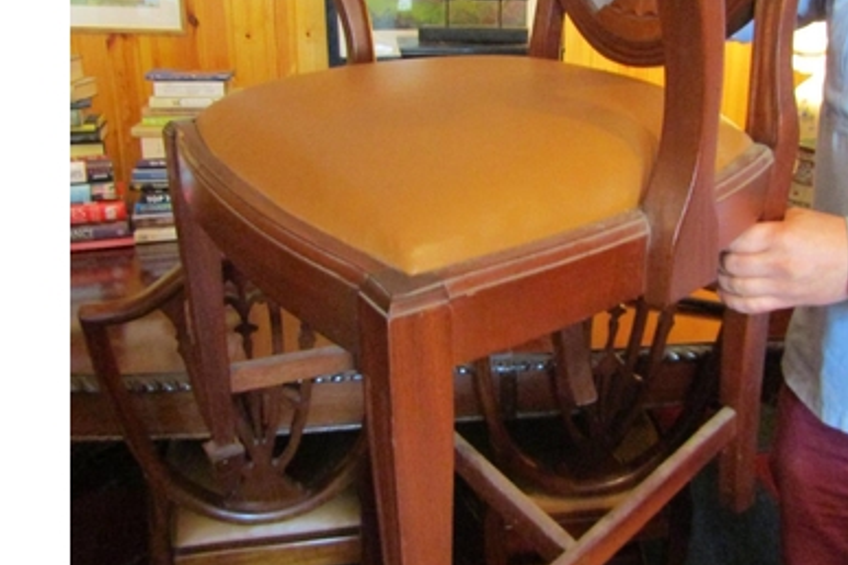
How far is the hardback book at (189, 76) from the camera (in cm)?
176.1
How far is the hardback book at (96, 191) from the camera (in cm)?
166.9
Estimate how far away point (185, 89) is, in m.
1.77
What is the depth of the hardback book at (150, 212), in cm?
167.1
